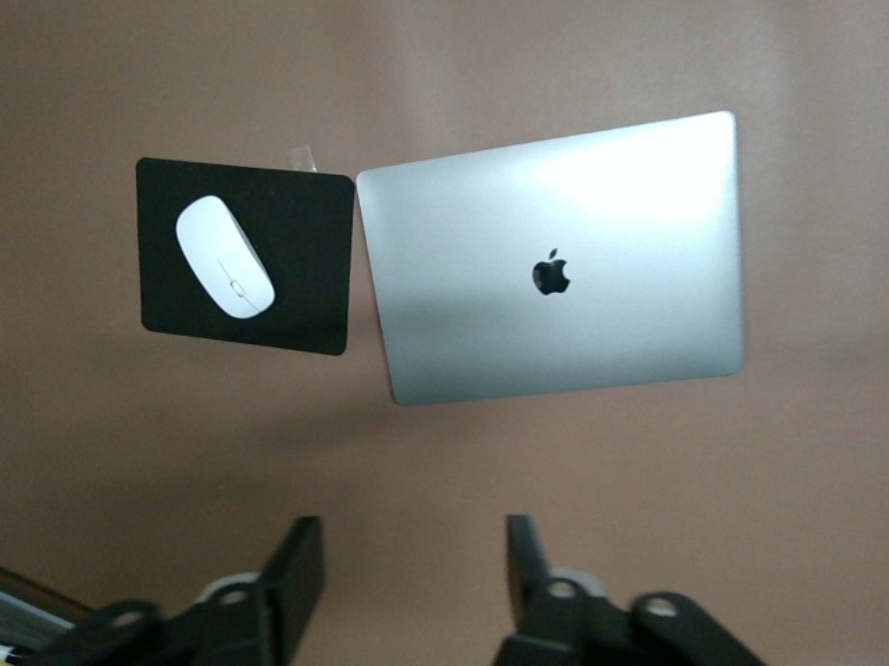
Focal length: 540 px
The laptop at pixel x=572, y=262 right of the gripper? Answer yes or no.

Yes

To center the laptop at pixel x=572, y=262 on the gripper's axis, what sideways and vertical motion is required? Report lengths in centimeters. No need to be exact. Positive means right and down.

(11, -10)

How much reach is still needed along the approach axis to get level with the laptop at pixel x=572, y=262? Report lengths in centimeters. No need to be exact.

29

